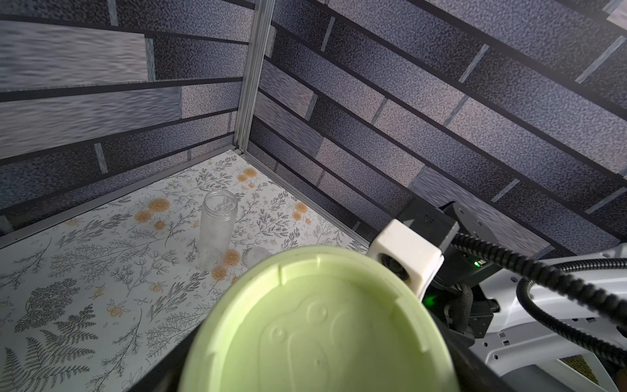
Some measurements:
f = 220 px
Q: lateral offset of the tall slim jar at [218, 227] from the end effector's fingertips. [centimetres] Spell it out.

left seventeen centimetres

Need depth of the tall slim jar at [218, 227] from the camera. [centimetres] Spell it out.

thirty-seven centimetres

